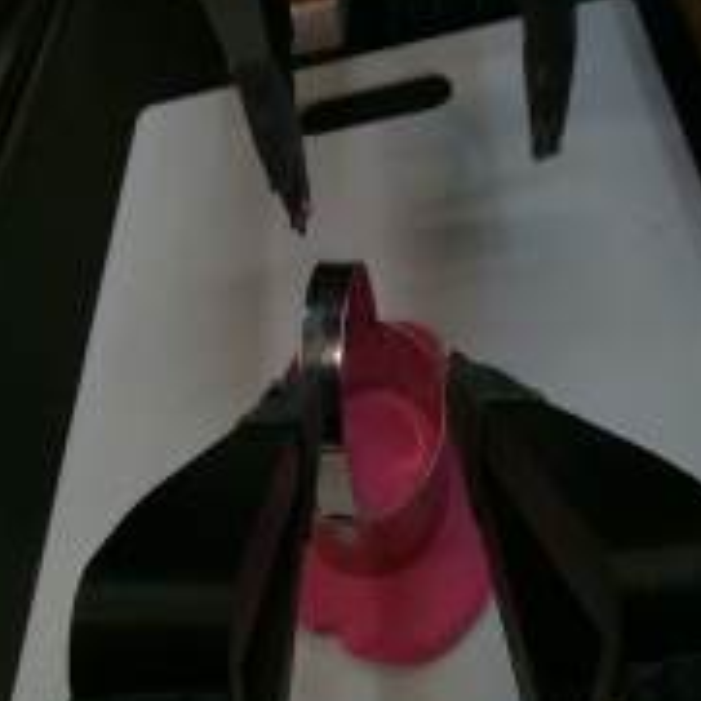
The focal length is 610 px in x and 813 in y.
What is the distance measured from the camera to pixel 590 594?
0.08 metres

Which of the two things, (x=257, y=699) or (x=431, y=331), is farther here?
(x=431, y=331)

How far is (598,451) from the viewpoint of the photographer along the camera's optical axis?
3.71 inches

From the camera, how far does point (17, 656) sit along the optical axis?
24.1 centimetres

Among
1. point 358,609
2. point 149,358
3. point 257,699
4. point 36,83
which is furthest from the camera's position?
point 36,83

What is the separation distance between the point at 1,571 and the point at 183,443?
0.09 m

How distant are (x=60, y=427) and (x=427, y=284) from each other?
18.1cm

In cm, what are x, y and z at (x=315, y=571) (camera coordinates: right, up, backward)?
(-1.2, -5.9, -21.8)

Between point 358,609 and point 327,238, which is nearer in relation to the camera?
point 358,609

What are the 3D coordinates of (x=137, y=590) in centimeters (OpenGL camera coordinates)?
(-2.5, -2.1, -7.3)

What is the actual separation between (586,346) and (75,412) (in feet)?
0.75

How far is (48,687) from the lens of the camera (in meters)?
0.23

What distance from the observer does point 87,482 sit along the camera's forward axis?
0.27m

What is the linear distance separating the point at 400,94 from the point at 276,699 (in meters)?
0.27

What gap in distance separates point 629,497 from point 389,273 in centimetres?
20.2

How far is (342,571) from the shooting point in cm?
21.5

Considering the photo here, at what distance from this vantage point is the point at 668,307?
9.22 inches

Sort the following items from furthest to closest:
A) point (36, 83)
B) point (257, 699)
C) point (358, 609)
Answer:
point (36, 83), point (358, 609), point (257, 699)

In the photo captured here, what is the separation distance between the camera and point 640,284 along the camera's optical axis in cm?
24.2

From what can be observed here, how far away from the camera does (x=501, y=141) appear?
296mm

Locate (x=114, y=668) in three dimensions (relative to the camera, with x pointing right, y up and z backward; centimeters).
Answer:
(-2.8, -2.8, -7.1)

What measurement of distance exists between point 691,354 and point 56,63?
0.43 meters

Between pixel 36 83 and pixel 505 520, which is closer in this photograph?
pixel 505 520
